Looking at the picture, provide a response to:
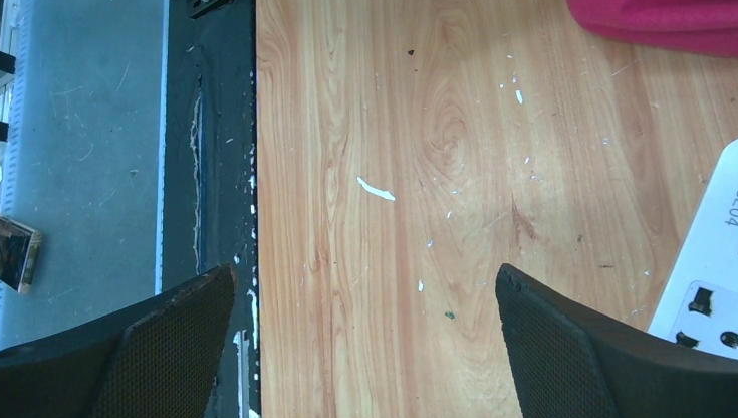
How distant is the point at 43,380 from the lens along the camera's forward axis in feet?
0.221

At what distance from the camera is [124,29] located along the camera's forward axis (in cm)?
51.0

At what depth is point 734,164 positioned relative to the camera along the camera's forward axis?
0.165 m

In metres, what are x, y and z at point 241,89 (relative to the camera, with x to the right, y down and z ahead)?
(-0.111, -0.104, 0.382)

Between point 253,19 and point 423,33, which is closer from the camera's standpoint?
point 423,33

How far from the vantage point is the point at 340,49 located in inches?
12.89

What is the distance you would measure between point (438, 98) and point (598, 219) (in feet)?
0.397

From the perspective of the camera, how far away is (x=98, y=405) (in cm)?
8.0

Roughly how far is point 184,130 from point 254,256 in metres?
0.160

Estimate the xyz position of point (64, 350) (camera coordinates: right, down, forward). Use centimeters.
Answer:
(-5.4, 2.5, 7.7)

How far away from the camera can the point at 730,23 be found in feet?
0.563

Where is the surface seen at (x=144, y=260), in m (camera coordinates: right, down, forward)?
(-0.216, 0.050, 0.420)

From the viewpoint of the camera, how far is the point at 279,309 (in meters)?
0.321

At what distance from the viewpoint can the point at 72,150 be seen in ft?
1.756

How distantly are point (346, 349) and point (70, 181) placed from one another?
440 mm

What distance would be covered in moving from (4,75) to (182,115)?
465 mm

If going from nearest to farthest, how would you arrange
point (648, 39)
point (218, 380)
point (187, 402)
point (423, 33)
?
point (187, 402) → point (648, 39) → point (423, 33) → point (218, 380)

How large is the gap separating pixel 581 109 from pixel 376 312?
0.556 ft

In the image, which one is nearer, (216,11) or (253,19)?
(253,19)

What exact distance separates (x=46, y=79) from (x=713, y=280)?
29.88 inches

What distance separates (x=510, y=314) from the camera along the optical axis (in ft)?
0.425

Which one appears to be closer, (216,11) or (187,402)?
(187,402)

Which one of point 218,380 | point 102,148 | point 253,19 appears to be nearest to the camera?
point 218,380
